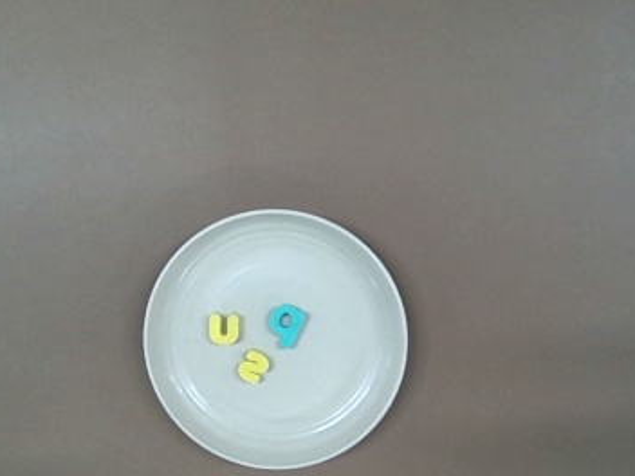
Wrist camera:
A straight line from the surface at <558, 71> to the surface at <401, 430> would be twenty-nine centimetres long.
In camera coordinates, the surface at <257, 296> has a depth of fifty-four centimetres.
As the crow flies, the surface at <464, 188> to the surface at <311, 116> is thirteen centimetres.
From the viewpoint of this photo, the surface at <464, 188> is fifty-three centimetres away.
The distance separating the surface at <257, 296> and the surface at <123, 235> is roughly eleven centimetres.
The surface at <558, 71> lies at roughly fifty-three centimetres from the camera.
